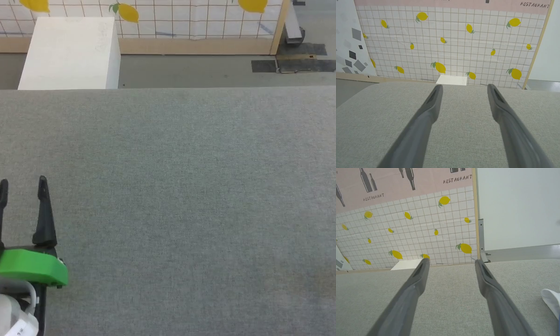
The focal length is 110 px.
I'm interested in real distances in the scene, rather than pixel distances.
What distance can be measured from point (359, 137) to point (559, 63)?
133.9cm

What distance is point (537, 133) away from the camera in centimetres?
21.6

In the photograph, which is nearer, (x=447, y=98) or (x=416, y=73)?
(x=447, y=98)

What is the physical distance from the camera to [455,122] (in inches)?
9.96

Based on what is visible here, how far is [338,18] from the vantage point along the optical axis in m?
0.858

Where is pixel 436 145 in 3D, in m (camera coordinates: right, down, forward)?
(-0.020, 0.110, 0.213)

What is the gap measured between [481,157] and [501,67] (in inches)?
30.13

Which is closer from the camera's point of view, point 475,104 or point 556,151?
point 556,151

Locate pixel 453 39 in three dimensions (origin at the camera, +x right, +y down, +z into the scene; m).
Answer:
(0.033, -0.313, 0.789)

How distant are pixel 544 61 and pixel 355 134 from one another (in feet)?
4.097

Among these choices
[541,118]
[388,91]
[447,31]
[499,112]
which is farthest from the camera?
[447,31]

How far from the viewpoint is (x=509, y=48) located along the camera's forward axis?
0.744 meters

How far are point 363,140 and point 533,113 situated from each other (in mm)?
376

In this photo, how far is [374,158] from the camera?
20.1 centimetres

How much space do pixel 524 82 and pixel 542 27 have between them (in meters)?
0.405

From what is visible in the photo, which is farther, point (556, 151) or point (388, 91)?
point (388, 91)

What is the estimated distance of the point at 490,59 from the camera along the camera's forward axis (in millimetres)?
812

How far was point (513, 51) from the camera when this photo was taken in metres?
0.749

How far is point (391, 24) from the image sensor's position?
818 mm

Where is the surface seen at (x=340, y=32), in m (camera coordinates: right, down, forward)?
(-0.828, -0.397, 0.912)

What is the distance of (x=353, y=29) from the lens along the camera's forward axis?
880 millimetres

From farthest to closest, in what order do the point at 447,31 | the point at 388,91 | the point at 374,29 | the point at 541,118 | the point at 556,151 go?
1. the point at 374,29
2. the point at 447,31
3. the point at 388,91
4. the point at 541,118
5. the point at 556,151

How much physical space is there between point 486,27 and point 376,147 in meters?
0.787
